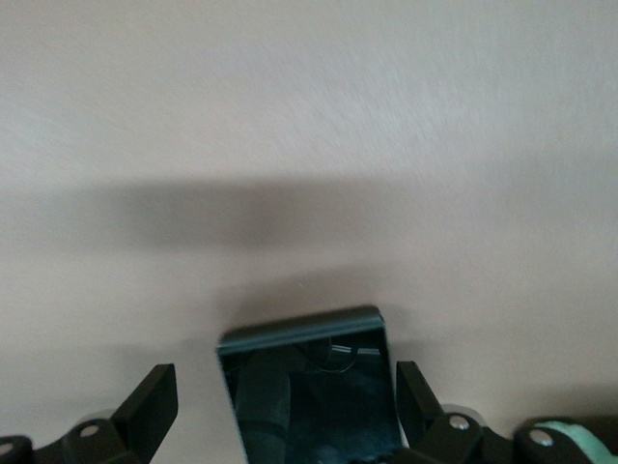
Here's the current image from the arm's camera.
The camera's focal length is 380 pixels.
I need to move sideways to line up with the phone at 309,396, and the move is 0.4 inches right.
